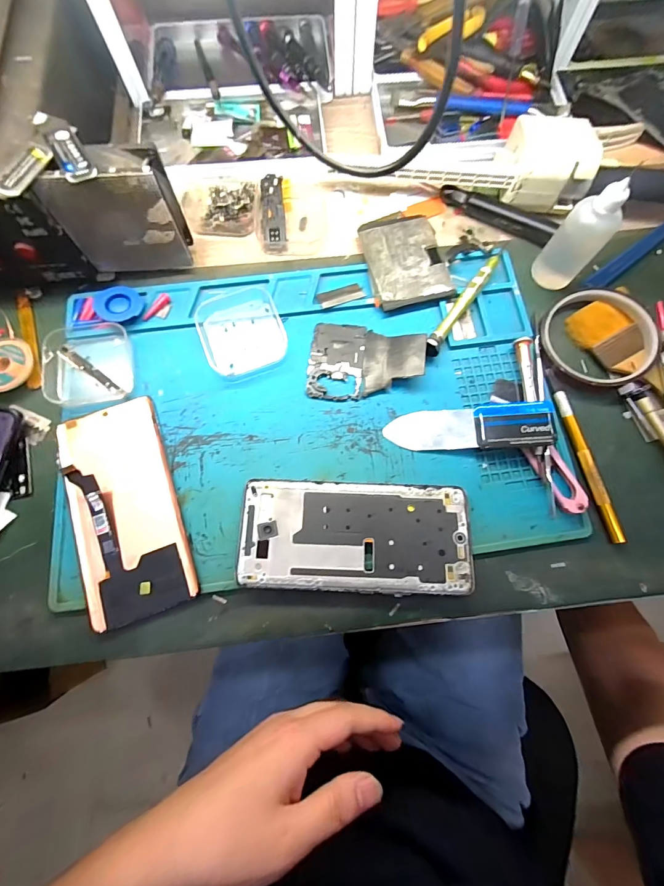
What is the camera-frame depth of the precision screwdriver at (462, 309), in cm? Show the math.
Opposite edges: (497, 253), (426, 355)
True span parallel to the image plane ≈ 10.1 cm
Span in the image = sqrt((497 - 426)^2 + (355 - 253)^2) = 124 px
Focal length ≈ 360 px
Distance = focal length * true span / span in the image = 360 * 10.1 / 124 = 29.3 cm
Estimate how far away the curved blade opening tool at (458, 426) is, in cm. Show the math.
Opposite edges: (381, 431), (553, 423)
True span parallel to the image plane ≈ 12.9 cm
Span in the image = sqrt((553 - 381)^2 + (431 - 423)^2) = 172 px
Distance = focal length * true span / span in the image = 360 * 12.9 / 172 = 27.0 cm
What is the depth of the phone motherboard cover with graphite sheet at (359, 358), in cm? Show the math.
Opposite edges: (308, 359), (424, 373)
True span parallel to the image plane ≈ 9.1 cm
Span in the image = sqrt((424 - 308)^2 + (373 - 359)^2) = 117 px
Distance = focal length * true span / span in the image = 360 * 9.1 / 117 = 28.0 cm
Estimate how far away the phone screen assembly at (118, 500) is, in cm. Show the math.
Opposite edges: (96, 411), (147, 618)
True span parallel to the image plane ≈ 14.9 cm
Span in the image = sqrt((147 - 96)^2 + (618 - 411)^2) = 213 px
Distance = focal length * true span / span in the image = 360 * 14.9 / 213 = 25.2 cm
